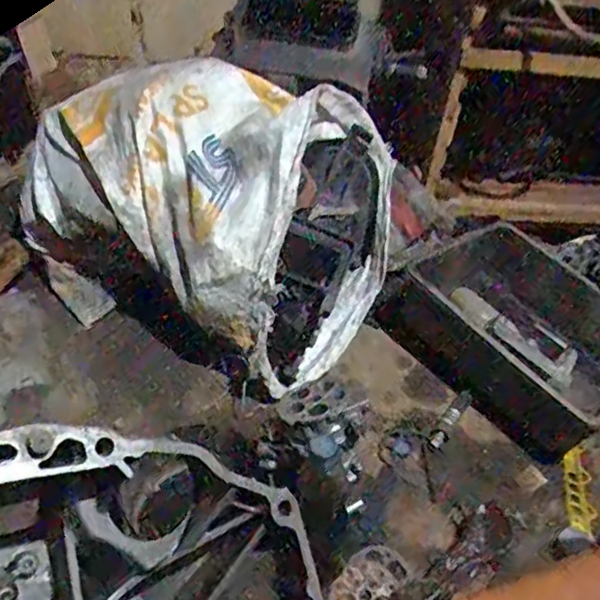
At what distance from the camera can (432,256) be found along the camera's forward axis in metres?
1.204

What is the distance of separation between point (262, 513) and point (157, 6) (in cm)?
110.3

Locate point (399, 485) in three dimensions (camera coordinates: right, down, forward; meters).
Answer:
(0.144, 0.269, 0.908)

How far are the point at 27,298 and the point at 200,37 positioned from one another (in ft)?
2.012

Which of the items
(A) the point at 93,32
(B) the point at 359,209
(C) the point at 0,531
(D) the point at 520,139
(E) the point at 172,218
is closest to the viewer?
(C) the point at 0,531

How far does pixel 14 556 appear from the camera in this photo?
19.56 inches

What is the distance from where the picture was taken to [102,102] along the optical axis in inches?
39.66

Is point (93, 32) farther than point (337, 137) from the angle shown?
Yes

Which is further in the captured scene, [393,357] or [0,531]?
[393,357]

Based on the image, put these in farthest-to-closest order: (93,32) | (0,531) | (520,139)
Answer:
(93,32), (520,139), (0,531)

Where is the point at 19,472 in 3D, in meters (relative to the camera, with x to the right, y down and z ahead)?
(-0.181, 0.111, 0.406)

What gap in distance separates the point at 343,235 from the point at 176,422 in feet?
1.317

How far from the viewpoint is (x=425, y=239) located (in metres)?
1.203

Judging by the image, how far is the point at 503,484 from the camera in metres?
0.926

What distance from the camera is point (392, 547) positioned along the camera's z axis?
83.7cm

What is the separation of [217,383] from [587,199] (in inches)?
28.87

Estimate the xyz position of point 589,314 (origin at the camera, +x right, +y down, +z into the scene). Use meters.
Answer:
(0.501, 0.025, 1.084)

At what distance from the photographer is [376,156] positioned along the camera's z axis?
3.343 ft

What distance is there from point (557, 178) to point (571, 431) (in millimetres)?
451

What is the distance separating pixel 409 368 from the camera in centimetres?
107.3

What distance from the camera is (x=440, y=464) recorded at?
948mm

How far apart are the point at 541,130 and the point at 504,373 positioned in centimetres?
40.8

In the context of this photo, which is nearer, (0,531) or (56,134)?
(0,531)
